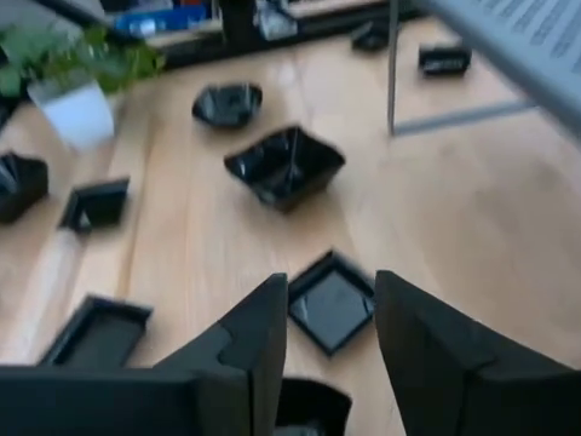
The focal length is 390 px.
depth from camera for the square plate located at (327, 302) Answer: 0.277 m.
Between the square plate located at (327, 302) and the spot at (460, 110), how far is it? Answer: 0.275 m.
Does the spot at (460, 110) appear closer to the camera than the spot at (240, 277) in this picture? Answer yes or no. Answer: No.
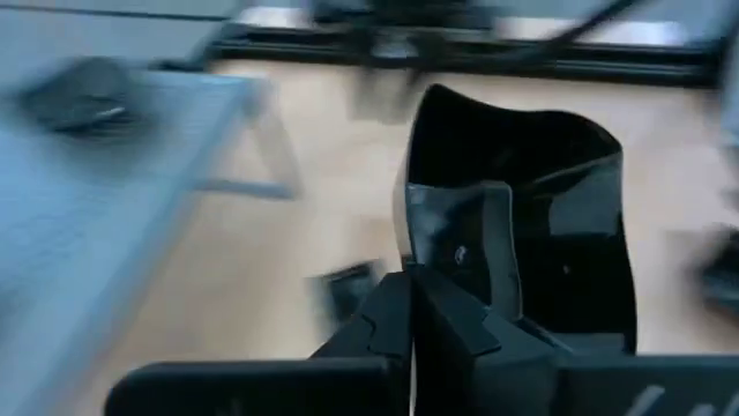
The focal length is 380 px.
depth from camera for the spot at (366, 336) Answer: 0.064 m.
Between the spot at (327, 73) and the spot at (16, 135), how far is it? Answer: 0.400 m.
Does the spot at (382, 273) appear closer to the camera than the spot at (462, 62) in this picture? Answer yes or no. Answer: Yes.
